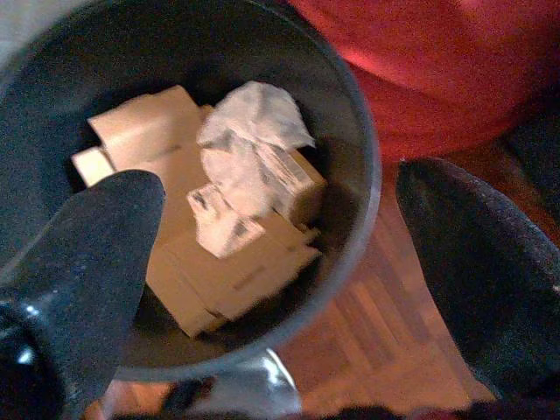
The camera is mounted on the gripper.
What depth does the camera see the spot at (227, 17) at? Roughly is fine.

0.28 m

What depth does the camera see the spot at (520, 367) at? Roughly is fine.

0.06 m

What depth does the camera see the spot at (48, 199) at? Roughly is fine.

0.31 m

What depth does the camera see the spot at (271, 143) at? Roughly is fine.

0.34 m

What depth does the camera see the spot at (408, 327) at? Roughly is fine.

0.53 m

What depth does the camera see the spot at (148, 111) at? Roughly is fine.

0.34 m

